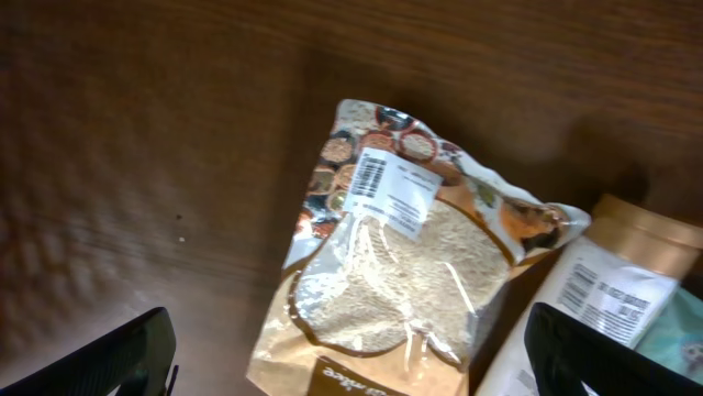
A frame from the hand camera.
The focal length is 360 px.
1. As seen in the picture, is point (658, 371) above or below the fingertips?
below
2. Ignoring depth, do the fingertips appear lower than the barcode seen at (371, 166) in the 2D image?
yes
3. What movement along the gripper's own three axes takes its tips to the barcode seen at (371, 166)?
0.4 in to the right, 0.0 in up and 4.6 in forward
